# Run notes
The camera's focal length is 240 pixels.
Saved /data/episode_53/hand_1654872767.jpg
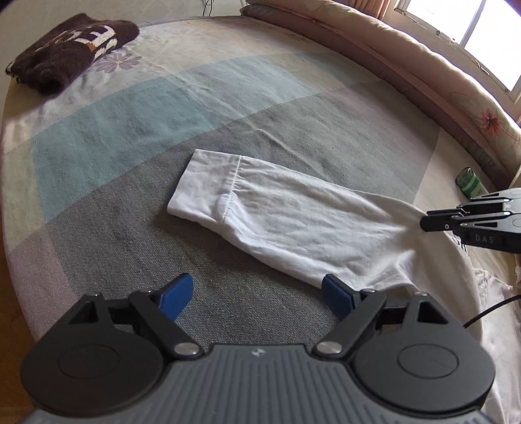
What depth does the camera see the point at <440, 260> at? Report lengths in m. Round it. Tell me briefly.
Looks like 0.21 m.
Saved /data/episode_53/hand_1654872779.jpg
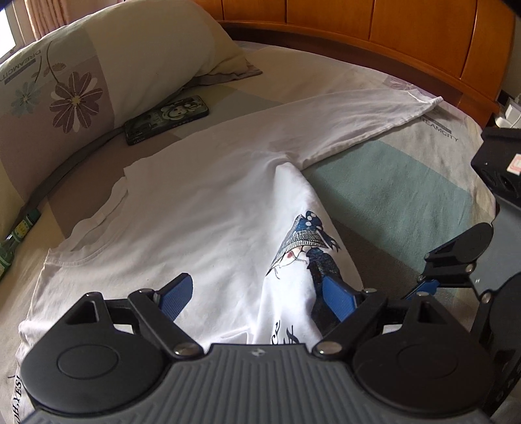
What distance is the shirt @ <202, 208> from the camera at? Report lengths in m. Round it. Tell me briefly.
0.28 m or so.
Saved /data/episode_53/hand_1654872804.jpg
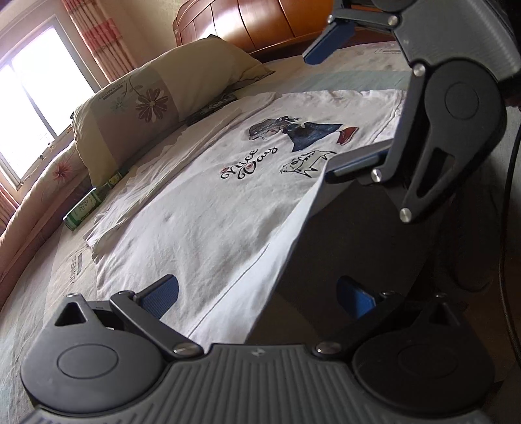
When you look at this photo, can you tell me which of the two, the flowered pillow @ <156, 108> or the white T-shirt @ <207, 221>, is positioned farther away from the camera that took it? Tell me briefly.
The flowered pillow, I'd say.
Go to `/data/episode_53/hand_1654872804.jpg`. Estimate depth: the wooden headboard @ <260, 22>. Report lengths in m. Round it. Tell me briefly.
Roughly 0.81 m from the viewpoint.
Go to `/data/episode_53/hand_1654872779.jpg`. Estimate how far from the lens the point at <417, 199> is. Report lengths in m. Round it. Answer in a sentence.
It's roughly 0.27 m from the lens.
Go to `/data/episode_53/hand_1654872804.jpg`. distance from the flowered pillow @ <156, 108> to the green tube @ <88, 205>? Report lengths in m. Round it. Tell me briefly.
Best guess: 0.34 m.
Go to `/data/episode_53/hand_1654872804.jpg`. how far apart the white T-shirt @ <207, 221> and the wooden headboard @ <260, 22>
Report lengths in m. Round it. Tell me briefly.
approx 1.03 m
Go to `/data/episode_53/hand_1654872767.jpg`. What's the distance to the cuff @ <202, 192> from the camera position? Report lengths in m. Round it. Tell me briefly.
Depth: 0.21 m.
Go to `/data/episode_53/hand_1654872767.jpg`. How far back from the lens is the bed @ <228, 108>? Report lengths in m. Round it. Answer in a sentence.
The bed @ <228, 108> sits about 0.30 m away.
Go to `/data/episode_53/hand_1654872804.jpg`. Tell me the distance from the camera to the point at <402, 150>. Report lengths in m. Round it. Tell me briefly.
0.10 m from the camera.
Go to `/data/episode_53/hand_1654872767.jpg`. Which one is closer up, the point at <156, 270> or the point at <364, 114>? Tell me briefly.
the point at <156, 270>
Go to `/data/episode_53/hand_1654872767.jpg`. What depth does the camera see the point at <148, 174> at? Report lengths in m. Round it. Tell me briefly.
Roughly 0.22 m from the viewpoint.
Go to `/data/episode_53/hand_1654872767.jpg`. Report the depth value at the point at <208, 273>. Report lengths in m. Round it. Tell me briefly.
Approximately 0.18 m.
